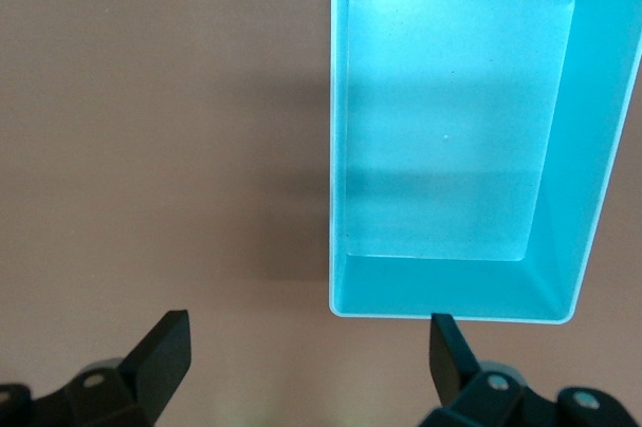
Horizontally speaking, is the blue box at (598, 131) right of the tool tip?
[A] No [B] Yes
B
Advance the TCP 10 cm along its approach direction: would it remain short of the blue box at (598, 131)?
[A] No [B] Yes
B
